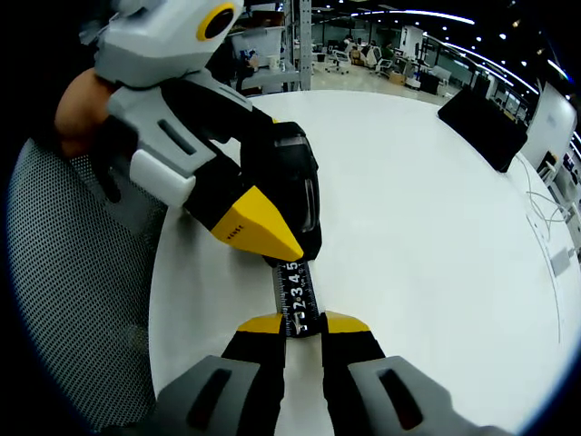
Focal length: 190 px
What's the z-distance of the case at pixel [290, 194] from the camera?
10.1 cm.
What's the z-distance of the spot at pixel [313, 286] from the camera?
13.6 cm.
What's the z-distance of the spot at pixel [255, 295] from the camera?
13.3 cm.
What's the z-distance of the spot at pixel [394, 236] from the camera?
15.7 cm.
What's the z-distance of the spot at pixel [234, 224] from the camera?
8.9 cm.
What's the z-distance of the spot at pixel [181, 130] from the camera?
7.5 cm.
